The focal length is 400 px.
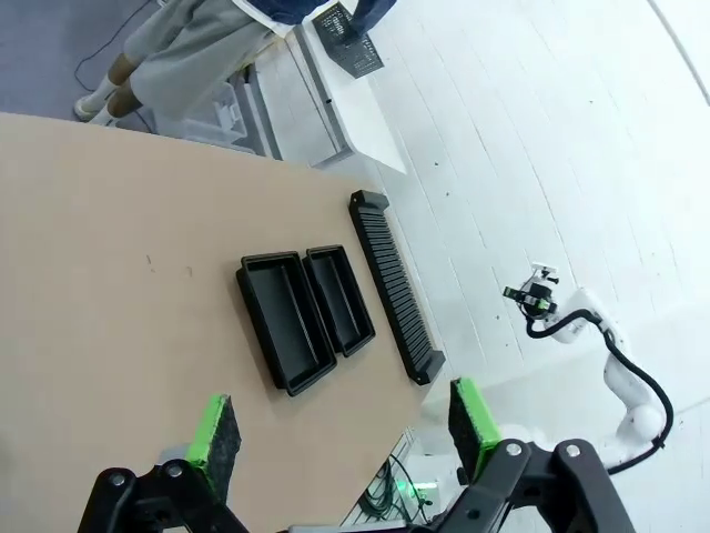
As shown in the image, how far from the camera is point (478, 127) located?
1934 millimetres

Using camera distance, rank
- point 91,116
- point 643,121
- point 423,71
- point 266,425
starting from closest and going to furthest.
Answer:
point 266,425 → point 91,116 → point 643,121 → point 423,71

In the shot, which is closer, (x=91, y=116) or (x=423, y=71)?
(x=91, y=116)

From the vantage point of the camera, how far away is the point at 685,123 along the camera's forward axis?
1450mm

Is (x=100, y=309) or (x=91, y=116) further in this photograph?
(x=91, y=116)

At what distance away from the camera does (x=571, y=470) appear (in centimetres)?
8.3

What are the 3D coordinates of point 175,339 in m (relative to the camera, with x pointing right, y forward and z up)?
(-0.189, 0.396, -0.072)

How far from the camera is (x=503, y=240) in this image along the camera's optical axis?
1931 mm

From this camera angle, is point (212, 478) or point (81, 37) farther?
point (81, 37)

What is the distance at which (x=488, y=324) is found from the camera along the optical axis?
1.988 metres

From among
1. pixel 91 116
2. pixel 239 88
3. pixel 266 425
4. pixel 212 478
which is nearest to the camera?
pixel 212 478

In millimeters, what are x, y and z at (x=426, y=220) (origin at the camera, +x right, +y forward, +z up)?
(385, 2090, 270)

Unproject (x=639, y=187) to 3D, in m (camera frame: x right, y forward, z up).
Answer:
(1.415, 1.605, 0.417)

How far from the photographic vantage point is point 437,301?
2.096m

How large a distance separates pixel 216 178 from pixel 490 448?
0.539 meters

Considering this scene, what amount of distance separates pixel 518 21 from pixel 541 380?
6.358 feet

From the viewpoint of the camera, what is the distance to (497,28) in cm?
183.0

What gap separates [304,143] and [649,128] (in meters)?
2.002

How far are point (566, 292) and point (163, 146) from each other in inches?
74.48

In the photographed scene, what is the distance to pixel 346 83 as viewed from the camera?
4.469 ft

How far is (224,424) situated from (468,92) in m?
2.175

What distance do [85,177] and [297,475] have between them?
0.442 meters

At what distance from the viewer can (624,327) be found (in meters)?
1.687
